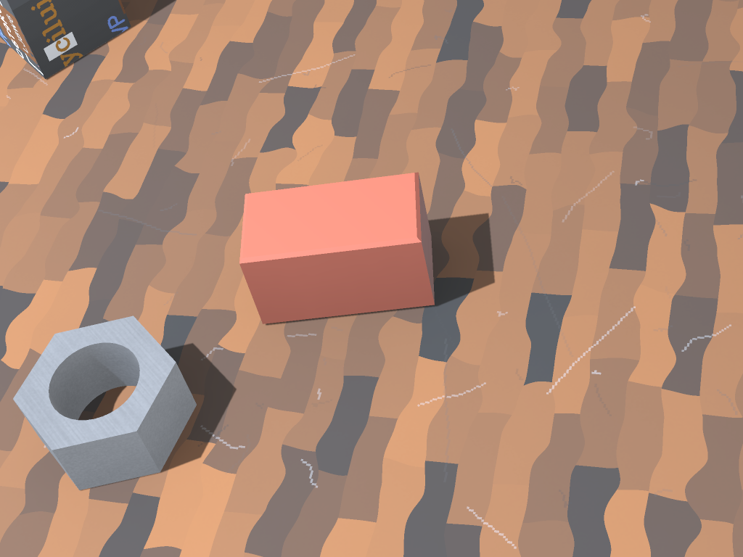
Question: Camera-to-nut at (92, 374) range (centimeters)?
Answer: 34.6 centimeters

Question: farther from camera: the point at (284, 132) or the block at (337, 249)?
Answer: the point at (284, 132)

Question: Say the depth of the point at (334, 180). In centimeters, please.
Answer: 39.1 centimeters

